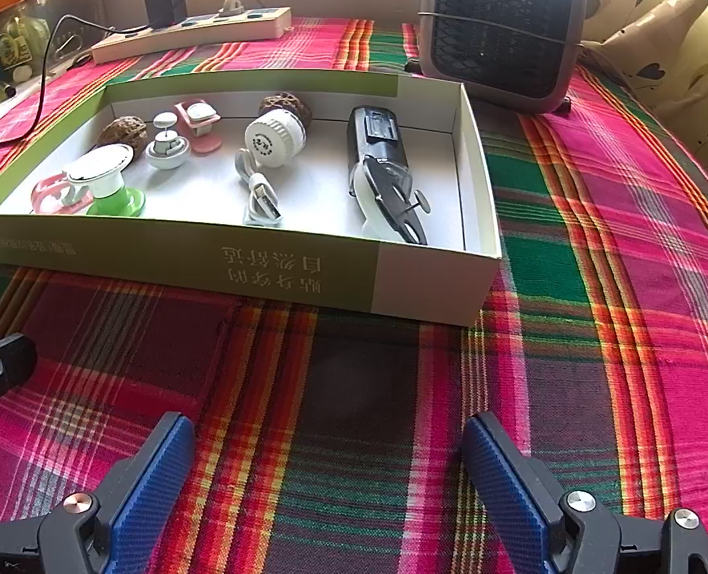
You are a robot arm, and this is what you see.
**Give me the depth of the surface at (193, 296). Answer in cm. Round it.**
That's 15 cm.

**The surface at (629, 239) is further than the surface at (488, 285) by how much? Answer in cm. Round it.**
About 6 cm.

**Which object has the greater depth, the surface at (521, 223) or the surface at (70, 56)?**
the surface at (70, 56)

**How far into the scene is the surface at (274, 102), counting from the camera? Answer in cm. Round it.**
About 21 cm from the camera.

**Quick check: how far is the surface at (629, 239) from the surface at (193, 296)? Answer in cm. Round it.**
roughly 22 cm

